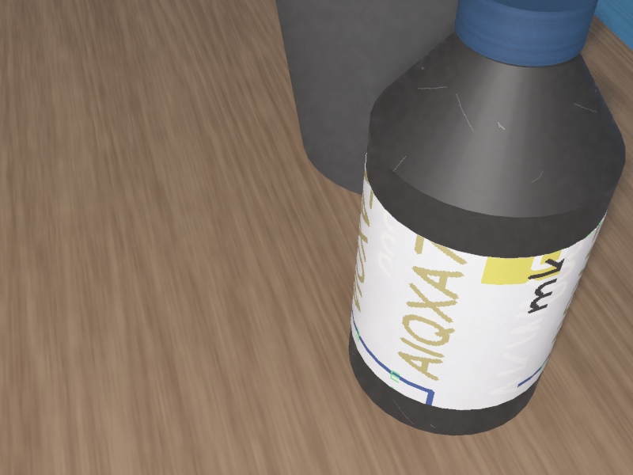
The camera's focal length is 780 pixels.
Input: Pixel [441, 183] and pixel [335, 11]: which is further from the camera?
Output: pixel [335, 11]
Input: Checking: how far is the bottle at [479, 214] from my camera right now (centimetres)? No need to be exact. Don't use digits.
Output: eighteen centimetres
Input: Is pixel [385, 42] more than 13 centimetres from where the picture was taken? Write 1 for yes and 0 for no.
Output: 1
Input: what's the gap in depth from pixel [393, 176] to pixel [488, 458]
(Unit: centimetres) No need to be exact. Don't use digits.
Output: five centimetres
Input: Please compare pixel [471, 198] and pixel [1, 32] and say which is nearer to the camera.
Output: pixel [471, 198]
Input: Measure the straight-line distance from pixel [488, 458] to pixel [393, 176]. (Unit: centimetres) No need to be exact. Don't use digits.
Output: ten centimetres
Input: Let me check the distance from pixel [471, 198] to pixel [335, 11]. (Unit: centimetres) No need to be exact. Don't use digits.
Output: eleven centimetres
